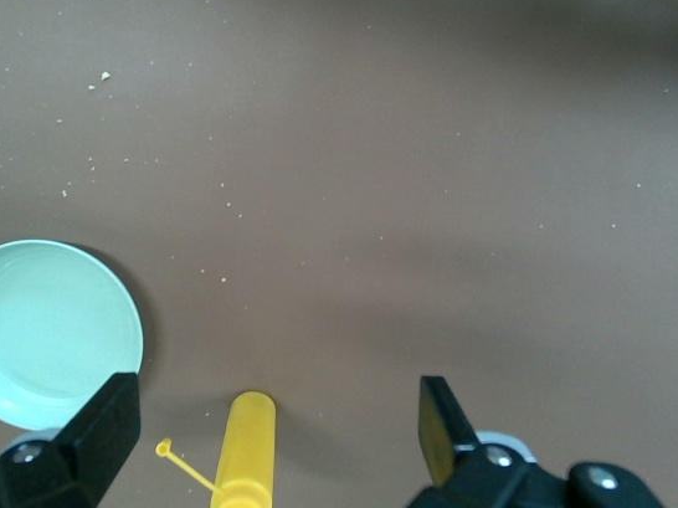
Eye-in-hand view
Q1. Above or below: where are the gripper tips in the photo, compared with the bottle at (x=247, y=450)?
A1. above

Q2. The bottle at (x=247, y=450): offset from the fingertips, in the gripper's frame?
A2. left by 4.6 centimeters, then down by 17.2 centimeters, then forward by 22.8 centimeters

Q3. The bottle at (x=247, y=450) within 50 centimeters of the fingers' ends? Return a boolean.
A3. true

